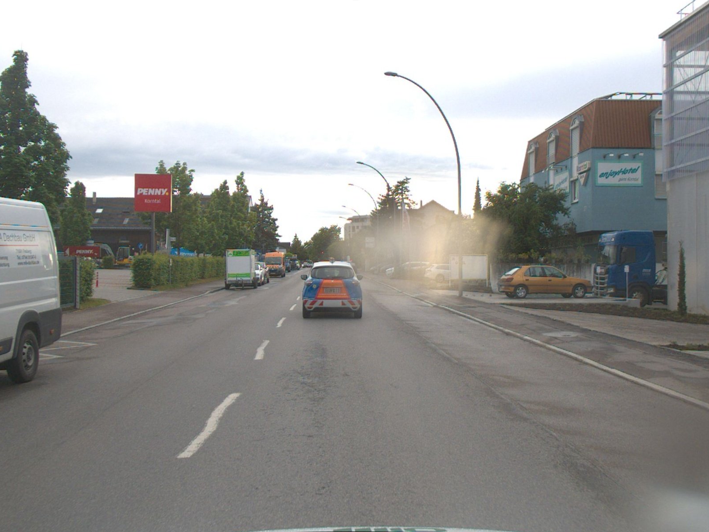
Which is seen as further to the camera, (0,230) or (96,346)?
(96,346)

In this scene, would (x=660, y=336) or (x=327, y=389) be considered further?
(x=660, y=336)

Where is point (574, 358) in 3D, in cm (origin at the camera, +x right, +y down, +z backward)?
(375, 151, -1224)

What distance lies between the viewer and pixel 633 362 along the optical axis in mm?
11374

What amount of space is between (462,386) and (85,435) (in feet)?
14.7

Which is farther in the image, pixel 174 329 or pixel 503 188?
pixel 503 188

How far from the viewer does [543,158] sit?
53.9m

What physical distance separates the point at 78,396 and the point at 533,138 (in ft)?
172

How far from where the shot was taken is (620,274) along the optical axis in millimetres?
34606

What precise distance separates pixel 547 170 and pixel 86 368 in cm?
4579

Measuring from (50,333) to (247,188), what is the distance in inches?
2691

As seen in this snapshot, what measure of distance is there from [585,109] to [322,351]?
38767 millimetres

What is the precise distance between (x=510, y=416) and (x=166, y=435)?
11.1ft

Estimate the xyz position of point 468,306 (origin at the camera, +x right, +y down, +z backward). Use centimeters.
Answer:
(406, 136, -2547)

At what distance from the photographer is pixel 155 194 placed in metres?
39.8

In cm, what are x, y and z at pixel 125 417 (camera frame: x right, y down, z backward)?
(-235, 148, -735)

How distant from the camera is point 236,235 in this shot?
66.8 meters

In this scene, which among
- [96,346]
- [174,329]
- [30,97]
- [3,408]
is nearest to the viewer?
[3,408]

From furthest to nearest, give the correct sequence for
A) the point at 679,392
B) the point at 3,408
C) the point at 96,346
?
the point at 96,346 > the point at 679,392 > the point at 3,408

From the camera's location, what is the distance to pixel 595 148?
4390 centimetres

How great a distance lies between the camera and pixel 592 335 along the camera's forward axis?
15381mm

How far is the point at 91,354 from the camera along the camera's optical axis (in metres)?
13.2

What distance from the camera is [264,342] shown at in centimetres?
1424
